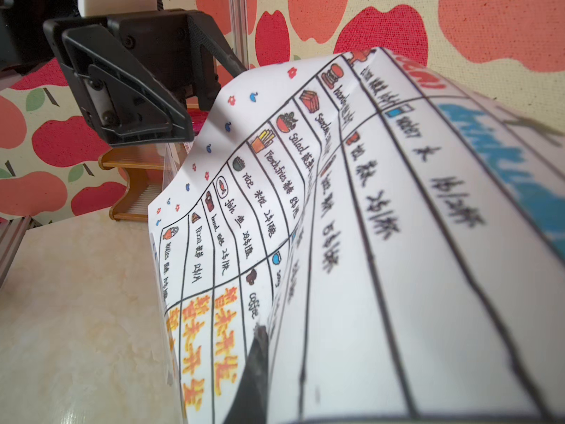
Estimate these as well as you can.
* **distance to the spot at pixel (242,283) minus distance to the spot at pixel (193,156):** -3.6 cm.
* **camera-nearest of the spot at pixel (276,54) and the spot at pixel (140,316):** The spot at pixel (140,316).
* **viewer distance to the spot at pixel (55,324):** 45.0 cm.
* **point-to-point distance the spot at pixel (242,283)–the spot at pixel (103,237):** 66.9 cm.
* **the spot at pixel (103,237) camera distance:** 62.7 cm.
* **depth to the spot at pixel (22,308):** 46.9 cm.
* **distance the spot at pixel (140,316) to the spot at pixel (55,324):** 16.8 cm.
